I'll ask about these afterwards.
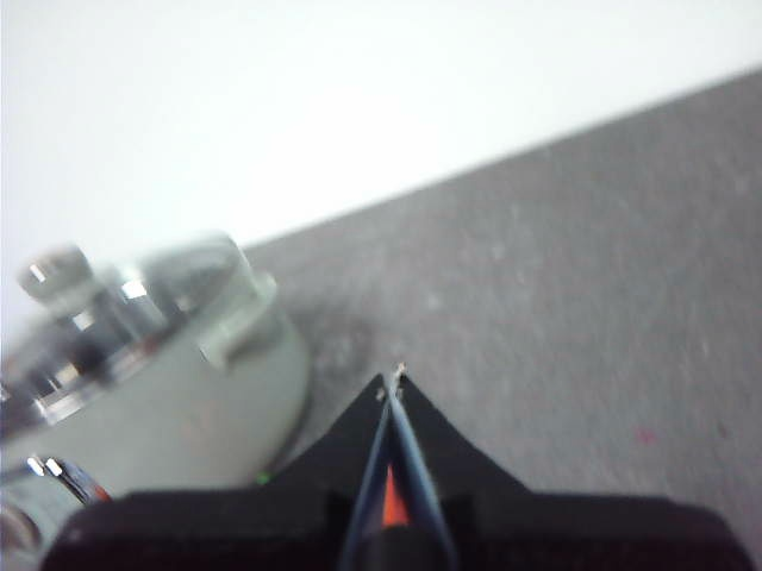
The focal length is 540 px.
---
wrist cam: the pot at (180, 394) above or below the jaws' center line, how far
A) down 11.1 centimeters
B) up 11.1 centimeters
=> A
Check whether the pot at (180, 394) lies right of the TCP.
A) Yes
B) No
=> B
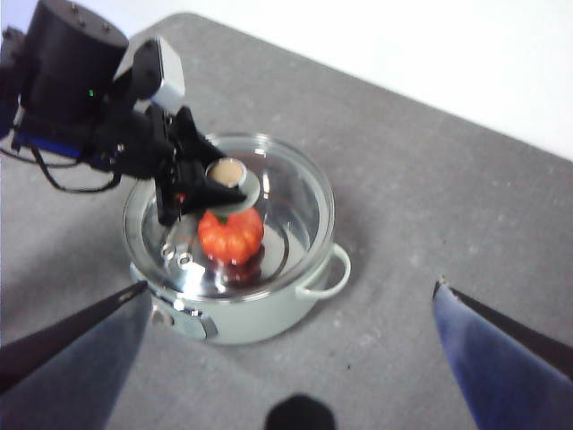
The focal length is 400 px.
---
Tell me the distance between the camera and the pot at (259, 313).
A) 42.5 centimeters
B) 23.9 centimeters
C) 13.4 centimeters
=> A
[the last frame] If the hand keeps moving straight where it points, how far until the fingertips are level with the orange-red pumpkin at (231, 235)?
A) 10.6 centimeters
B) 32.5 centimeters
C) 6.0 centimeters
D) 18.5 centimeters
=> B
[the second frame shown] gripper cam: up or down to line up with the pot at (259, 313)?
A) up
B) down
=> B
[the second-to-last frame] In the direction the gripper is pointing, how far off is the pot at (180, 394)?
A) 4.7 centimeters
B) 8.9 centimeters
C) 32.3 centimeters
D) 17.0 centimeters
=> D
